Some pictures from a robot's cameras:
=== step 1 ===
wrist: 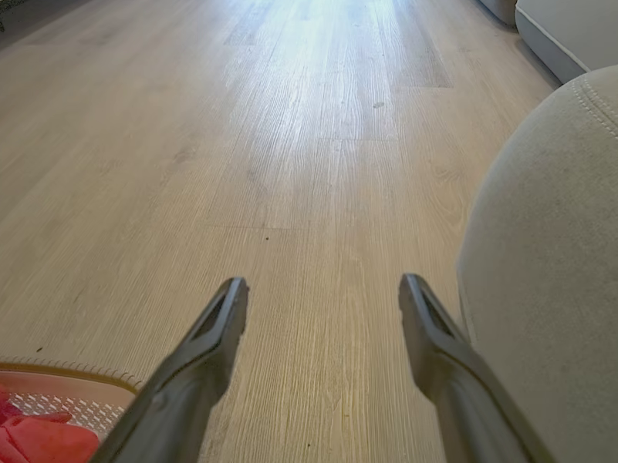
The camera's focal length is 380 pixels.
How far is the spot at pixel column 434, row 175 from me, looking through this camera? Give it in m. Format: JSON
{"result_m": 0.737}
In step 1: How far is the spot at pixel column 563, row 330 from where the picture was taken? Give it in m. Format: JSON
{"result_m": 0.231}
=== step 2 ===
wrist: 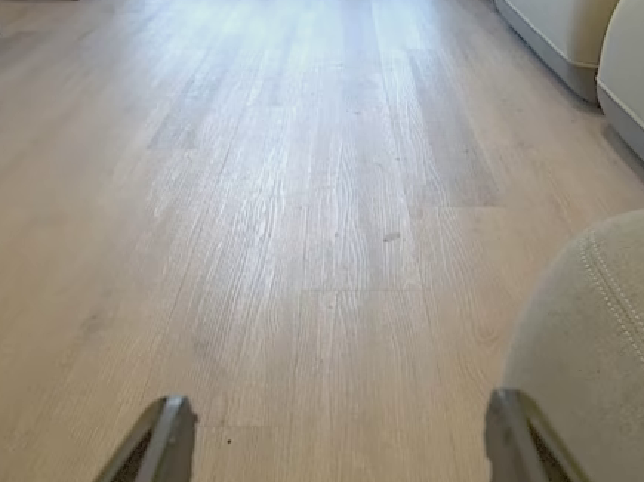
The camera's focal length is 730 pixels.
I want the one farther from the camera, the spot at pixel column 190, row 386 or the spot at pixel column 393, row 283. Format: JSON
{"result": "spot at pixel column 393, row 283"}
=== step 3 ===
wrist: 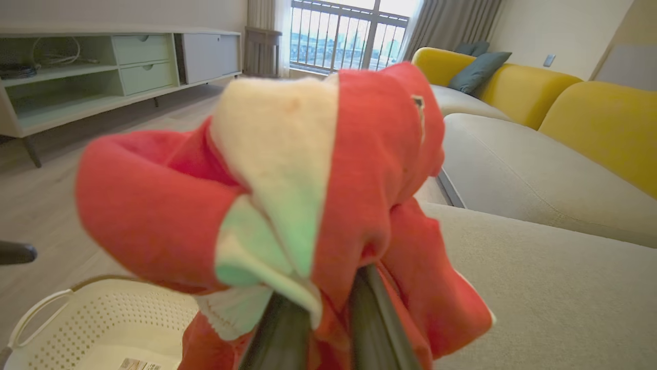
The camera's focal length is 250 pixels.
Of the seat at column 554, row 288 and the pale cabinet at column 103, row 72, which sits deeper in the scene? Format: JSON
{"result": "pale cabinet"}
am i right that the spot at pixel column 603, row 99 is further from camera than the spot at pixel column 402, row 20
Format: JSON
{"result": false}
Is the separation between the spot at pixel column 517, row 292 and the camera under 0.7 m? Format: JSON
{"result": true}
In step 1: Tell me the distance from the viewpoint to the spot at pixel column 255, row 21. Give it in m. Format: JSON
{"result_m": 1.500}
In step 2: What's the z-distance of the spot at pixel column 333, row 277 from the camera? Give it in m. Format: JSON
{"result_m": 1.107}
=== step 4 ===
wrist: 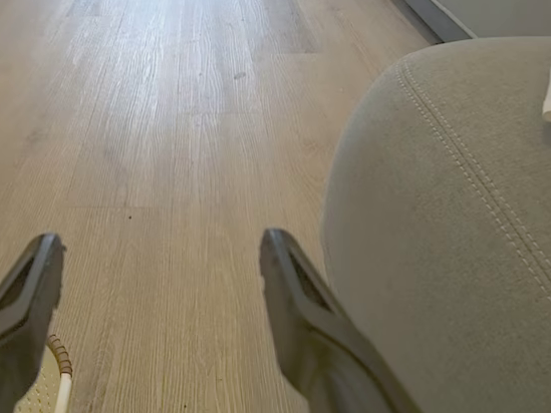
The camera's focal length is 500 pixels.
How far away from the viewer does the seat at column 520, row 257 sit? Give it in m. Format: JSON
{"result_m": 0.301}
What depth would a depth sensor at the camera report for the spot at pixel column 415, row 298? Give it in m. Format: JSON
{"result_m": 0.385}
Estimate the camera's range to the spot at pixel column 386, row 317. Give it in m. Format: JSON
{"result_m": 0.428}
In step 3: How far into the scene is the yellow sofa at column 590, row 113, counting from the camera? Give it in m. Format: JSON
{"result_m": 1.145}
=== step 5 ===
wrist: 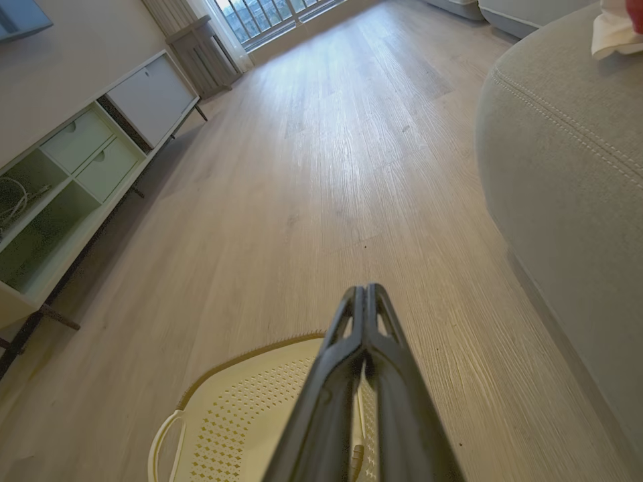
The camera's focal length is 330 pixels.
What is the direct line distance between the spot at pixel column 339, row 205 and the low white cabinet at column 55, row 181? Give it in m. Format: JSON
{"result_m": 1.162}
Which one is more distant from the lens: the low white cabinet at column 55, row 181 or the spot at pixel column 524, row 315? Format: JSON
{"result": "low white cabinet at column 55, row 181"}
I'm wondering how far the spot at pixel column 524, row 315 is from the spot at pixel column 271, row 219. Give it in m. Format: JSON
{"result_m": 0.807}
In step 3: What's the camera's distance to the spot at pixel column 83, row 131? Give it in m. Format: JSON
{"result_m": 1.332}
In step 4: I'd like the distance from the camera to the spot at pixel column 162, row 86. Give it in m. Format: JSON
{"result_m": 1.093}
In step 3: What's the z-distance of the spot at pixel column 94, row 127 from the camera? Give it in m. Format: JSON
{"result_m": 1.392}
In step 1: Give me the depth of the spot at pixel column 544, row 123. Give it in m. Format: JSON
{"result_m": 0.289}
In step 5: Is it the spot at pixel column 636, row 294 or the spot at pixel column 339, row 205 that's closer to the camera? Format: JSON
{"result": "spot at pixel column 636, row 294"}
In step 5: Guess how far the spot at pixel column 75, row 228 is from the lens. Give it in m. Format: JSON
{"result_m": 1.440}
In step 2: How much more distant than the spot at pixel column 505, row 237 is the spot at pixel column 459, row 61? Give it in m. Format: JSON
{"result_m": 1.008}
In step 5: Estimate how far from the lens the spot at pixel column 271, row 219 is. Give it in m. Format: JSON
{"result_m": 1.105}
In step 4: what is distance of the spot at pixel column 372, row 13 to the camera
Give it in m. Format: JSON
{"result_m": 1.493}
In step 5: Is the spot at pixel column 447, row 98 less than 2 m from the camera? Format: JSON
{"result": true}
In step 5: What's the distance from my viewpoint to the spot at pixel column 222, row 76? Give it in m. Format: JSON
{"result_m": 3.275}
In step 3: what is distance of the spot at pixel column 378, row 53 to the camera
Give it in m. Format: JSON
{"result_m": 3.858}
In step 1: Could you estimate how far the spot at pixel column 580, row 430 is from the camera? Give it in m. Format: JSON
{"result_m": 0.208}
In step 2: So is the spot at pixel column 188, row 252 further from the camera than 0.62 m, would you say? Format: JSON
{"result": true}
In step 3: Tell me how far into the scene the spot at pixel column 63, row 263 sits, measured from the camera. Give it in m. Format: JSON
{"result_m": 0.662}
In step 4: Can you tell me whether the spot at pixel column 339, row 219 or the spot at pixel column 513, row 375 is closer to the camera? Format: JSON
{"result": "spot at pixel column 513, row 375"}
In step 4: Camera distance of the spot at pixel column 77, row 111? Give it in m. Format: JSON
{"result_m": 0.994}
